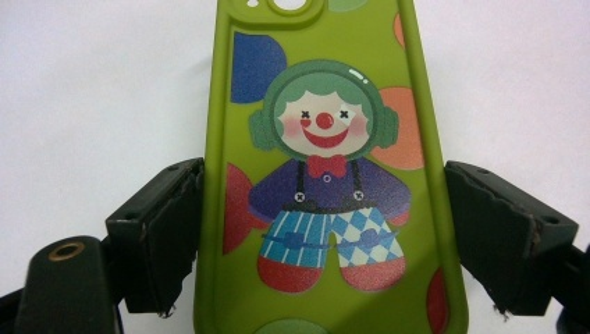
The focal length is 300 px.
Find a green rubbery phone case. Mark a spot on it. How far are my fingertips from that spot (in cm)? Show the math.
Where the fingertips would meet: pixel (320, 187), depth ~ 11.4 cm
Green rubbery phone case: pixel (329, 259), depth ~ 7.9 cm
Ahead = object depth - fingertip depth = 7.9 - 11.4 = -3.5 cm
Right of the fingertips ~ -0.1 cm
Down from the fingertips ~ 1.7 cm
Straight-line distance = sqrt(ahead**2 + right**2 + down**2) = sqrt((-3.5)**2 + (-0.1)**2 + 1.7**2) = 3.9 cm
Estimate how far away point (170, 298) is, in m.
0.070
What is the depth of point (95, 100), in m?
0.175
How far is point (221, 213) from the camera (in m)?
0.082
